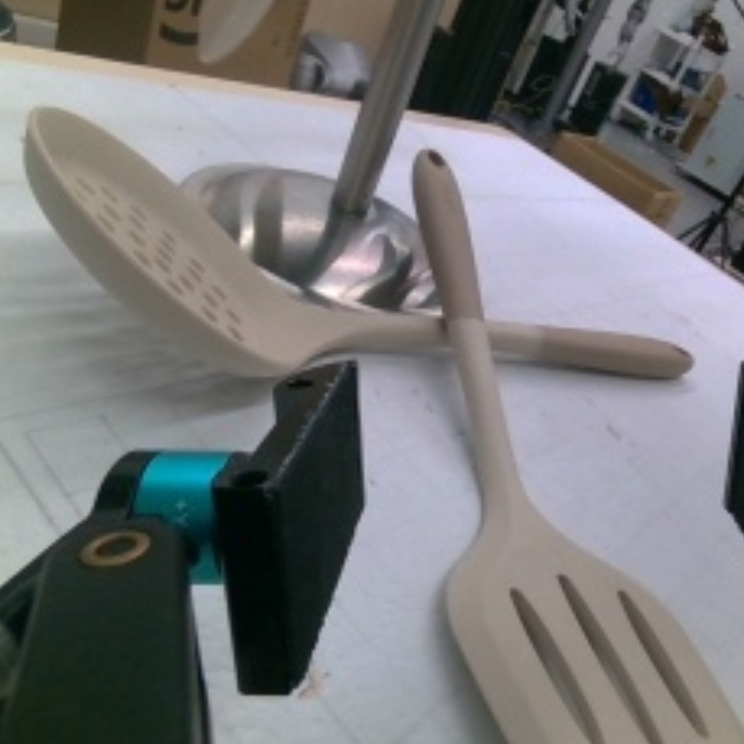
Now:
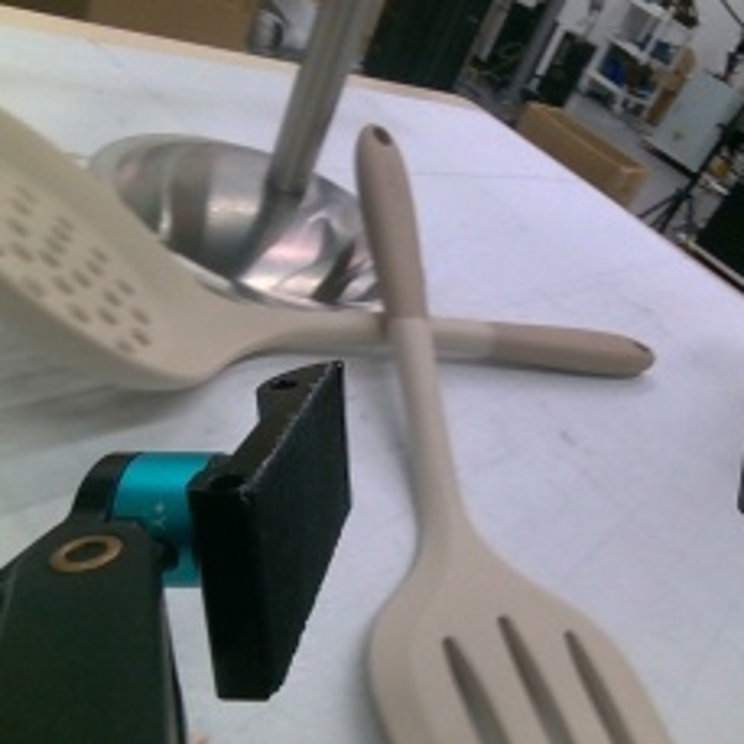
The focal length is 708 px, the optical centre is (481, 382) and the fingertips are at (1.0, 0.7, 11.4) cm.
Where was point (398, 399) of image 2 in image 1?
[459, 393]
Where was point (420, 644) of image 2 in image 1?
[490, 595]
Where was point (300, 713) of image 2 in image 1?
[389, 647]
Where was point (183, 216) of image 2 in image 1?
[263, 232]
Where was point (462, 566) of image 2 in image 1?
[523, 534]
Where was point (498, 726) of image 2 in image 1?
[564, 665]
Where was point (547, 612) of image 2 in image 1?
[601, 574]
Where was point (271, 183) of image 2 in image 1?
[336, 204]
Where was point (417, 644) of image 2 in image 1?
[488, 595]
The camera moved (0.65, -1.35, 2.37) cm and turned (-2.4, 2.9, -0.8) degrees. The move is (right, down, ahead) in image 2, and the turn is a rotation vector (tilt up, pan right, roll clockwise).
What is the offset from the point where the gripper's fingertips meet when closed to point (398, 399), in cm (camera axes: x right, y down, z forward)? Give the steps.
Same point in image 1: (459, 393)
Lens distortion: small
Without the rotation = (459, 393) rotated by (2.4, -2.9, 0.8) degrees = (423, 363)
Shift in y = 363 − 399 = -36 px
Pixels from centre = 363 − 382 = -19 px
Depth = (focal length × move down − pixels from centre × move ahead) ÷ shift = (708 × (-1.35) − (-19) × 2.37) ÷ (-36) = (-955.8 − (-45.03)) ÷ (-36) = -910.77 ÷ (-36) = 25.3 cm
Right of the camera = (x − centre x) × depth ÷ focal length = (398 − 481) × 25.3 ÷ 708 = -3.0 cm
Down from the camera = (y − centre y) × depth ÷ focal length = (399 − 382) × 25.3 ÷ 708 = 0.6 cm
Offset = (right, down, depth) − fingertips = (-3.0, 0.6, 25.3) − (1.0, 0.7, 11.4) = (-4.0, -0.1, 13.9) cm
Between the fingers? no
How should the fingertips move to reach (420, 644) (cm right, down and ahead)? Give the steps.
Same point in image 1: (490, 595)
Lens distortion: small
Without the rotation = (490, 595) rotated by (2.4, -2.9, 0.8) degrees = (452, 563)
Shift in y = 563 − 644 = -81 px
Pixels from centre = 563 − 382 = 181 px
Depth = (focal length × move down − pixels from centre × move ahead) ÷ shift = (708 × (-1.35) − 181 × 2.37) ÷ (-81) = (-955.8 − 428.97) ÷ (-81) = -1384.77 ÷ (-81) = 17.1 cm
Right of the camera = (x − centre x) × depth ÷ focal length = (420 − 481) × 17.1 ÷ 708 = -1.5 cm
Down from the camera = (y − centre y) × depth ÷ focal length = (644 − 382) × 17.1 ÷ 708 = 6.3 cm
Offset = (right, down, depth) − fingertips = (-1.5, 6.3, 17.1) − (1.0, 0.7, 11.4) = (-2.5, 5.6, 5.7) cm
Between the fingers? no
